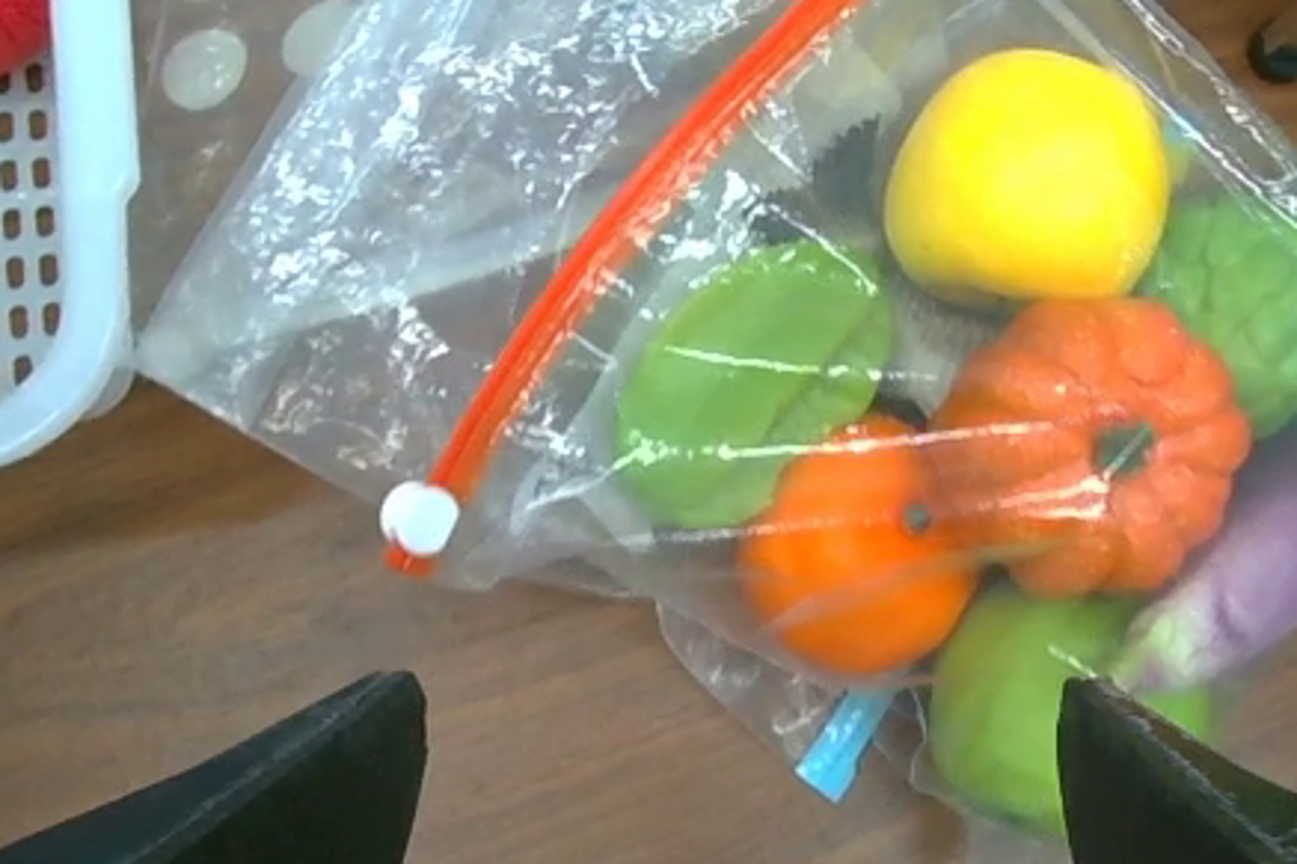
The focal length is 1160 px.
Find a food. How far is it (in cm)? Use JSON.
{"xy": [1031, 164], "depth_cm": 30.2}
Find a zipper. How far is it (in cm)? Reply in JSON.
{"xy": [675, 164], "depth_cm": 28.5}
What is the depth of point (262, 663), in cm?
35.1
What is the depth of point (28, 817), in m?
0.336
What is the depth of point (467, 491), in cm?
27.4
